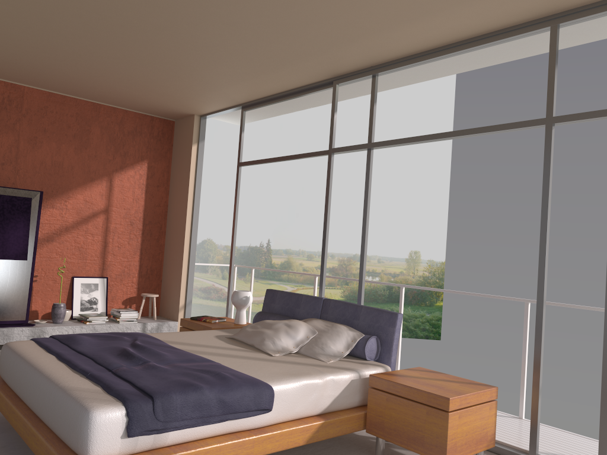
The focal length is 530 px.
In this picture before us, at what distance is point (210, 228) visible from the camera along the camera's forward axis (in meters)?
24.2

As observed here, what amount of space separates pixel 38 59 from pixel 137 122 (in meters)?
1.98

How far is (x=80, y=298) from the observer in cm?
686

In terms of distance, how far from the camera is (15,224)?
603 centimetres

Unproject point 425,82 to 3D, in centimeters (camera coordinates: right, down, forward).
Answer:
(577, -685, 2476)

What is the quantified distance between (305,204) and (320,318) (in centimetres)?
1980

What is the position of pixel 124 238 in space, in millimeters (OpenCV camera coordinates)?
(-2483, 152, 7303)

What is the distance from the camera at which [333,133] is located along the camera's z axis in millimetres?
5348

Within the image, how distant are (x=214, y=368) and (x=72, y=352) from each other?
1010 mm

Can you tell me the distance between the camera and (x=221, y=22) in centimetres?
425

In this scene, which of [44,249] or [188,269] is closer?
[44,249]

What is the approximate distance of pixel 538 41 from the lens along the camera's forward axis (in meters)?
4.19

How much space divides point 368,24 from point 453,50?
0.78m

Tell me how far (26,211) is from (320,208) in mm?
18683

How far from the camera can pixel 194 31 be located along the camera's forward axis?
14.7 ft

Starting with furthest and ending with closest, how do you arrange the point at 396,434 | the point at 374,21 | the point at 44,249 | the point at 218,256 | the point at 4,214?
the point at 218,256
the point at 44,249
the point at 4,214
the point at 374,21
the point at 396,434

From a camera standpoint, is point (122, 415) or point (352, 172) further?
point (352, 172)

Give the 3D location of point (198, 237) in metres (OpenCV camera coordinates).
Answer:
(-4.83, 0.45, 24.11)

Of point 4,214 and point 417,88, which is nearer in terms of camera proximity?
point 4,214

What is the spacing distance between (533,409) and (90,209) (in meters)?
5.75

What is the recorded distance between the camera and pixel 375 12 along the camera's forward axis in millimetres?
3876

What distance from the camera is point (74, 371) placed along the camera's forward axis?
3074 millimetres

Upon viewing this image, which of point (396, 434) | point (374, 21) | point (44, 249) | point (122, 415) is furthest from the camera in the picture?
point (44, 249)
